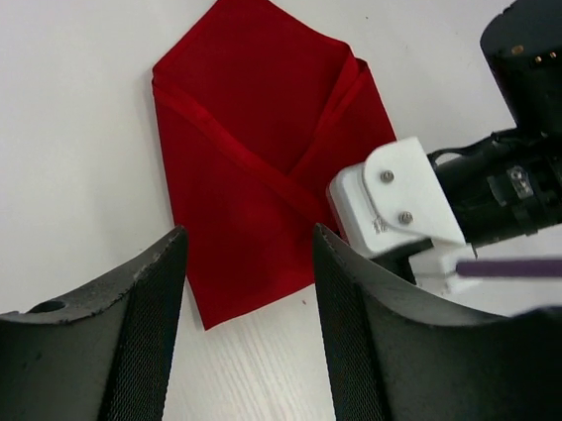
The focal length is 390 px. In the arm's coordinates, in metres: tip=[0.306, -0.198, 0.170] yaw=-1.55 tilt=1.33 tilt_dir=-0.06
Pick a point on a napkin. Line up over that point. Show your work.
Napkin: at (245, 124)
Spot straight below the gripper: (183, 298)
Error right in the image: about 0.046 m
Error up in the image: about 0.158 m
Image right, in the arm's axes = (cos(yaw), sin(yaw)) = (cos(-1.55), sin(-1.55)) = (0.021, -1.000)
Image up, in the arm's axes = (-sin(yaw), cos(yaw)) = (1.000, 0.021)
Move = error right * image right + error up * image up = 0.046 * (0.021, -1.000) + 0.158 * (1.000, 0.021) = (0.159, -0.043) m
Target = tip + move = (0.306, -0.198) + (0.159, -0.043) = (0.465, -0.241) m
Distance to move = sqrt(0.159^2 + (-0.043)^2) = 0.165 m
Lined up already (within 0.02 m)? 0.165 >= 0.02, so no
